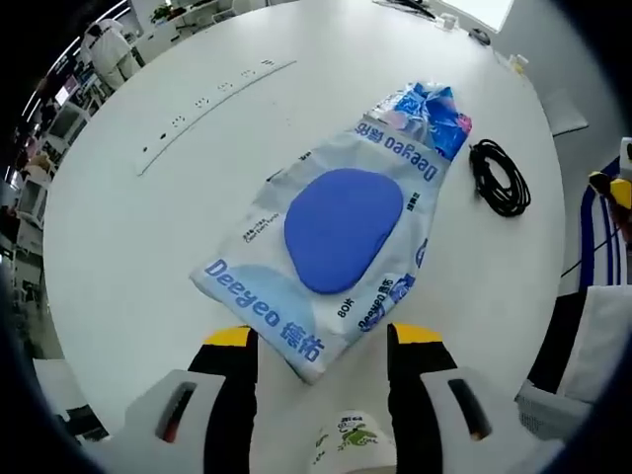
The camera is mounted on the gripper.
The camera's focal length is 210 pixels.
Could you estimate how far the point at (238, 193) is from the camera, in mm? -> 175 mm
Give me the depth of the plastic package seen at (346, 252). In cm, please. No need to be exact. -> 15 cm
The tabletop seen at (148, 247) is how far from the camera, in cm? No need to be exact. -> 16 cm
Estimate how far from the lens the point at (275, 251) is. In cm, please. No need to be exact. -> 15 cm
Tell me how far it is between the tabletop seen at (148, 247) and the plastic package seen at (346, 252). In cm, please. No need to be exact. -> 19 cm
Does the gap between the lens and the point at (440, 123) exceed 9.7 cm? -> yep
